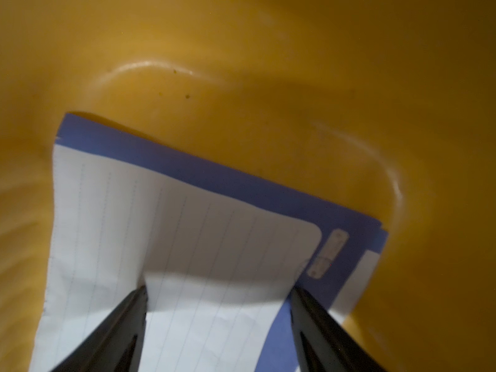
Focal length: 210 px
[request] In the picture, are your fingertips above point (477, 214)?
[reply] No.
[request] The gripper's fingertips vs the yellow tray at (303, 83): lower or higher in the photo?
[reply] Lower.
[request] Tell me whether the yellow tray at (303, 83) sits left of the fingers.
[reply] no
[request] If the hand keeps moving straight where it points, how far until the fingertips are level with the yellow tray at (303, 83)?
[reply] About 1.6 cm.
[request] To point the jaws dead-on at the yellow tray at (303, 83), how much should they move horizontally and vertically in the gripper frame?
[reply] Right 2.7 cm, then up 8.4 cm.
